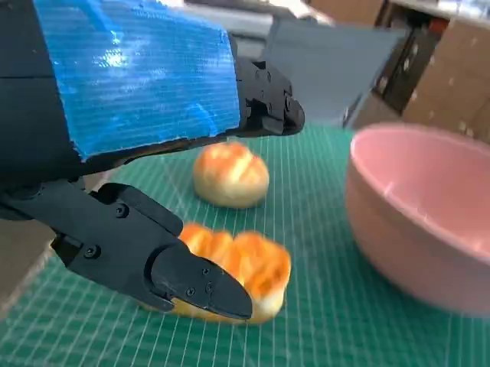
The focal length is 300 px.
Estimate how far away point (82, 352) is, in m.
0.174
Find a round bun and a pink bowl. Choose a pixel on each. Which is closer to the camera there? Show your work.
Round bun: at (230, 176), depth ≈ 28.2 cm
Pink bowl: at (420, 206), depth ≈ 33.6 cm
Comparison: 28.2 < 33.6
Answer: round bun
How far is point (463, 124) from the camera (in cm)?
194.3
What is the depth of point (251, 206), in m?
0.303
